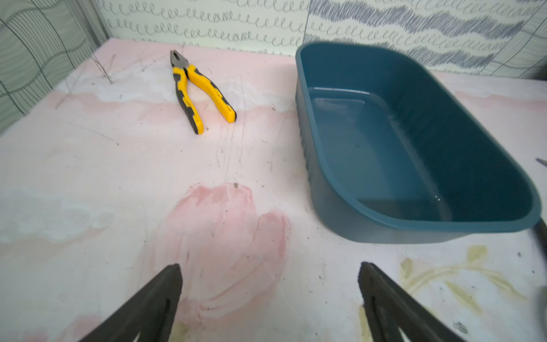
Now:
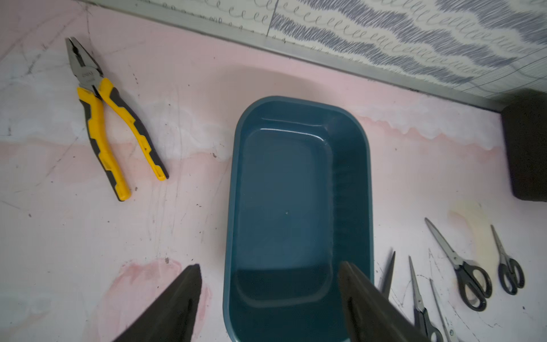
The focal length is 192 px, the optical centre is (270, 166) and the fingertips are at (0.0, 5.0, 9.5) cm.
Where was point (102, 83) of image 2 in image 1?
[189, 65]
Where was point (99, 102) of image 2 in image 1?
[185, 75]
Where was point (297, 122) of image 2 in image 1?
[343, 89]
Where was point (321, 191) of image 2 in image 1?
[387, 132]
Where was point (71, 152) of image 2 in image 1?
[159, 107]
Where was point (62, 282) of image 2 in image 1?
[130, 198]
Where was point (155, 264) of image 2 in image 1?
[223, 187]
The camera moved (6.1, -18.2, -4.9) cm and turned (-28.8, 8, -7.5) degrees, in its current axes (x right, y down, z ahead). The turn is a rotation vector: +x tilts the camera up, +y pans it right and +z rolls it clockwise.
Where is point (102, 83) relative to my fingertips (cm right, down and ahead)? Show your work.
Match in image 1: (189, 65)
Lens distortion: small
Corrected for the turn = (189, 65) rotated by (28.8, -8, 7.5) degrees = (119, -177)
Disparity in y = -177 - 83 = -260 px
Pixels from centre = -177 - 166 = -343 px
Depth = (focal length · move down - pixels from centre · move ahead) / disparity = (192 · (-18.2) - (-343) · (-4.9)) / (-260) = (-3494.4 - 1680.7) / (-260) = -5175.1 / (-260) = 19.9 cm
Right of the camera ≈ -17.5 cm
Down from the camera ≈ -8.1 cm
From the fingertips = (right, down, depth) - fingertips = (-17.5, -8.1, 19.9) - (0.0, 5.0, 9.5) = (-17.5, -13.1, 10.4) cm
Between the fingers? no
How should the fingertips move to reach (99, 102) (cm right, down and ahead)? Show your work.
Match in image 1: (185, 75)
Lens distortion: small
Corrected for the turn = (185, 75) rotated by (28.8, -8, 7.5) degrees = (115, -150)
Disparity in y = -150 - 102 = -252 px
Pixels from centre = -150 - 166 = -316 px
Depth = (focal length · move down - pixels from centre · move ahead) / disparity = (192 · (-18.2) - (-316) · (-4.9)) / (-252) = (-3494.4 - 1548.4) / (-252) = -5042.8 / (-252) = 20.0 cm
Right of the camera ≈ -17.9 cm
Down from the camera ≈ -6.3 cm
From the fingertips = (right, down, depth) - fingertips = (-17.9, -6.3, 20.0) - (0.0, 5.0, 9.5) = (-17.9, -11.3, 10.5) cm
Between the fingers? no
